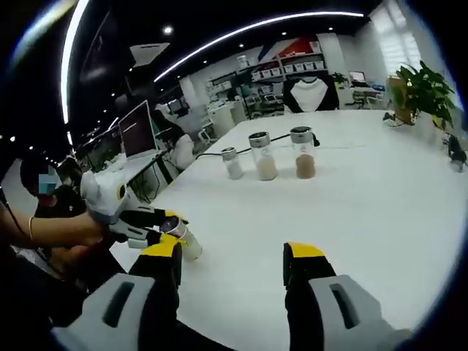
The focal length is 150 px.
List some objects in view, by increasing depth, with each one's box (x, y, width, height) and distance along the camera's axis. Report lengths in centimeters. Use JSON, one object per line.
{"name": "computer monitor", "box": [118, 100, 40, 59], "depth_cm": 62.2}
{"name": "green potted plant", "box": [331, 72, 17, 16], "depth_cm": 194.6}
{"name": "white storage box", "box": [304, 62, 11, 9], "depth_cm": 323.5}
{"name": "white storage box", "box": [284, 64, 10, 9], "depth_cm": 358.8}
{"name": "white storage box", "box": [271, 68, 10, 9], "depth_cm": 384.6}

